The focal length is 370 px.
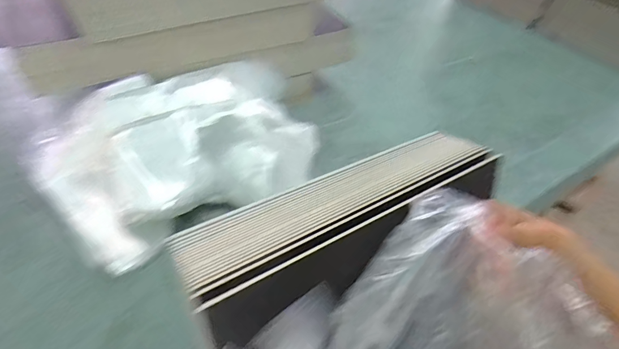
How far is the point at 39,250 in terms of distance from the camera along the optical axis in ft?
1.383

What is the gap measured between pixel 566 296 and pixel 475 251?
0.052 m

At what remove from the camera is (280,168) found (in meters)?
0.458

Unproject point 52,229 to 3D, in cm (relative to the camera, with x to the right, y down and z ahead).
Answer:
(-30.4, 6.4, 43.9)

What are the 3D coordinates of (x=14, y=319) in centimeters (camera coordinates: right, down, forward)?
(-29.3, 14.4, 37.0)

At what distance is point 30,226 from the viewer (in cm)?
43.8

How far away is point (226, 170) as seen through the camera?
17.48 inches

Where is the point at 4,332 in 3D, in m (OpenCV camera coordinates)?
(-0.294, 0.153, 0.359)

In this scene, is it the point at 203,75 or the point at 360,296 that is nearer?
the point at 360,296

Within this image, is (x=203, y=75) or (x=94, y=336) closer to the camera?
(x=94, y=336)

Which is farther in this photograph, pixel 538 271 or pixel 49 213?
pixel 49 213

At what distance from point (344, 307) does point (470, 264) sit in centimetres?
8.1

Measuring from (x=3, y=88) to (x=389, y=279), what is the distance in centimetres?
70.0

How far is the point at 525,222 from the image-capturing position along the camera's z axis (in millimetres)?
255

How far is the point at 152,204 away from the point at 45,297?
0.499 ft

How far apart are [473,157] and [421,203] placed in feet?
0.282

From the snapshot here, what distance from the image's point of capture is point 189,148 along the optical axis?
0.410 metres

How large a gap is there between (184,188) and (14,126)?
1.047ft

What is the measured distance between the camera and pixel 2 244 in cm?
41.8

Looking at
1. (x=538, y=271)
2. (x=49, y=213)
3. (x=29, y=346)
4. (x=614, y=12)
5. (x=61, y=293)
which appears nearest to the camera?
(x=538, y=271)

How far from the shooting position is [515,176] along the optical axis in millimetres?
582

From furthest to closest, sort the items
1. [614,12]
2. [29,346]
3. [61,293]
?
[614,12], [61,293], [29,346]

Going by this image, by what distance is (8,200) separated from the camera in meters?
0.452
